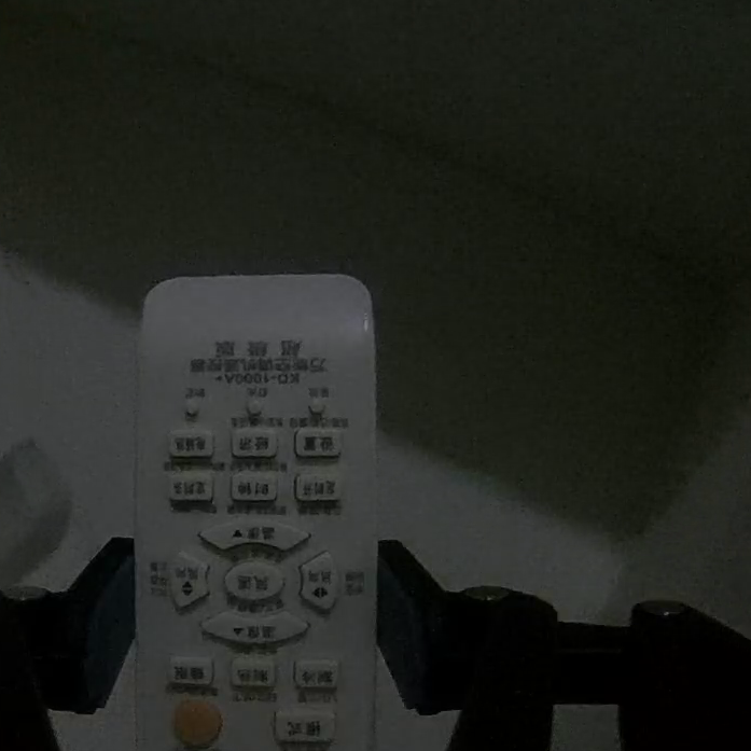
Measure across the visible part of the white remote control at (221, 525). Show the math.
True size ≈ 3.9 cm
Edges: (136, 525), (375, 525)
Size in the image = 375 - 136 = 239 px
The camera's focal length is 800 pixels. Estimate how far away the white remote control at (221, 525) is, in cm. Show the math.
Depth = focal length * true size / size in the image = 800 * 3.9 / 239 = 13.1 cm
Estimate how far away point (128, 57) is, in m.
0.27
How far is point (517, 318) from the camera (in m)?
0.24
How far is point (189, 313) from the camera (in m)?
0.13
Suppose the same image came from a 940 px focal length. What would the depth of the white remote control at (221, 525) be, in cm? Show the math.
Depth = focal length * true size / size in the image = 940 * 3.9 / 239 = 15.3 cm
